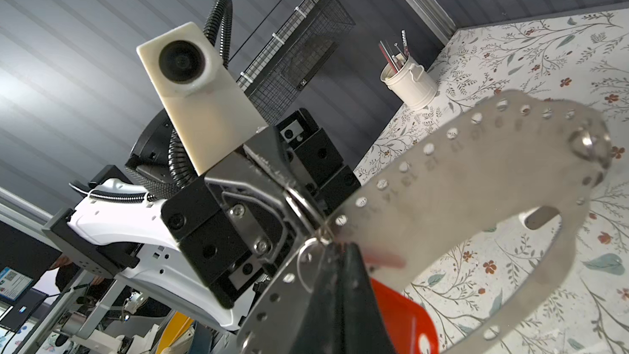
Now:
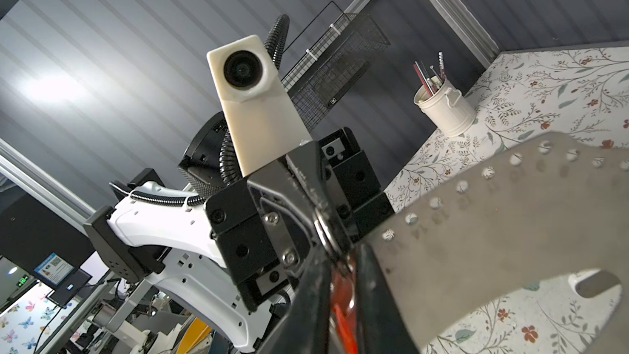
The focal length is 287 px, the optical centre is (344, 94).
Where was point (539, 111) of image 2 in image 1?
[491, 79]
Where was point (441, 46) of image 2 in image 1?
[403, 25]
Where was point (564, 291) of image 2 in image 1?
[516, 227]
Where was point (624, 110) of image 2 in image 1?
[560, 72]
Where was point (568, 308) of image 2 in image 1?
[519, 241]
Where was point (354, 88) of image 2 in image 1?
[322, 69]
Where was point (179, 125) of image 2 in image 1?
[140, 117]
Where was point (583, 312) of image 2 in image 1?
[531, 241]
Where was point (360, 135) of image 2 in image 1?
[328, 115]
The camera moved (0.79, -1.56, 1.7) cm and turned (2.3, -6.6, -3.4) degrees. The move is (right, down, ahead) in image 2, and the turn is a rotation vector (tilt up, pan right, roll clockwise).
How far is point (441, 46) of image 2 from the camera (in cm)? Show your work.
In image 1: (403, 25)
Lens distortion: small
With the camera's turn undone = (403, 25) rotated by (-2.3, 6.6, 3.4) degrees = (442, 40)
Parallax in y = 40 - 46 = -6 px, too small to triangulate
Estimated depth ~ 83.4 cm
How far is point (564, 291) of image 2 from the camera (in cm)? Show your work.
In image 1: (516, 227)
Lens distortion: small, but non-square pixels can throw off triangulation
Estimated depth ~ 32.2 cm
